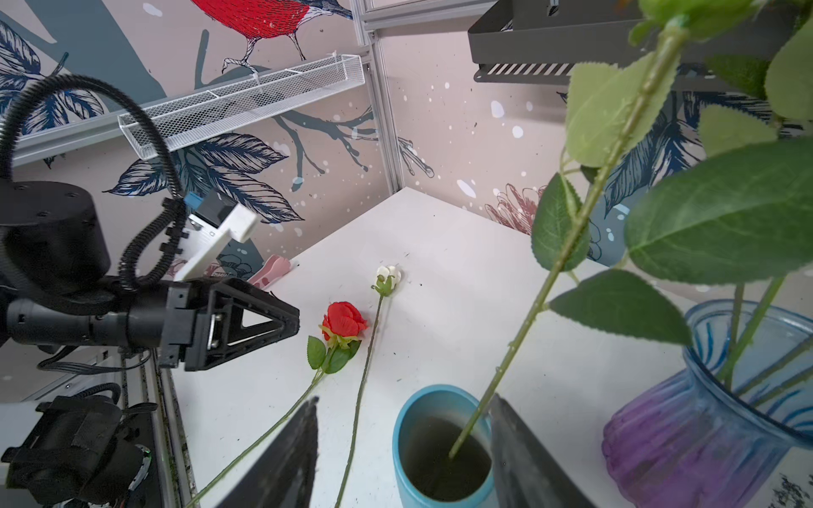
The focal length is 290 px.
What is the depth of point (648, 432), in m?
0.27
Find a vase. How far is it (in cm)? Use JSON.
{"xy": [695, 445], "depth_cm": 22.8}
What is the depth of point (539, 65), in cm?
34.9
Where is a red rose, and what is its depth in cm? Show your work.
Position in the image: (345, 321)
Edge pixels: (327, 308), (361, 331)
Size in pixels = √((361 − 327)² + (331 − 308)²) = 41 px
Real size ≈ 7.0 cm
Depth = focal length × real size ÷ size in pixels = 290 × 7.0 ÷ 41 = 49.5 cm
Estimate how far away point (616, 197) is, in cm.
50.3
